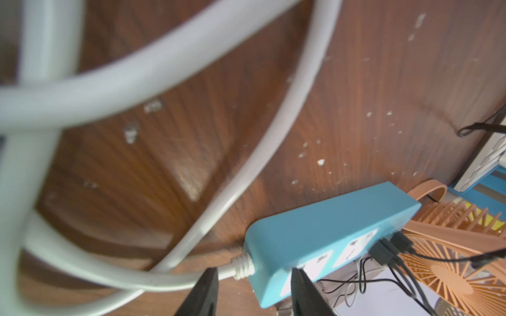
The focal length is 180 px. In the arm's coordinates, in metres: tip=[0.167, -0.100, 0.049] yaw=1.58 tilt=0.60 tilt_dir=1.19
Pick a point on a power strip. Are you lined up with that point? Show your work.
Power strip: pixel (320, 235)
Where the gripper would land if lowered straight down: (236, 235)
Offset right in the image ~ 0.046 m
Offset up in the image ~ -0.004 m
Image right, in the arm's axes = (cos(yaw), sin(yaw)) = (cos(1.58), sin(1.58)) = (-0.009, 1.000)
Image up, in the arm's axes = (-sin(yaw), cos(yaw)) = (-1.000, -0.009)
Move = offset right * image right + offset up * image up = 0.046 * (-0.009, 1.000) + (-0.004) * (-1.000, -0.009) = (0.004, 0.046) m
New position = tip + move = (0.167, -0.100) + (0.004, 0.046) = (0.171, -0.054) m
Distance to move = sqrt(0.004**2 + 0.046**2) = 0.046 m
Lined up (within 0.02 m)? 0.046 >= 0.02, so no
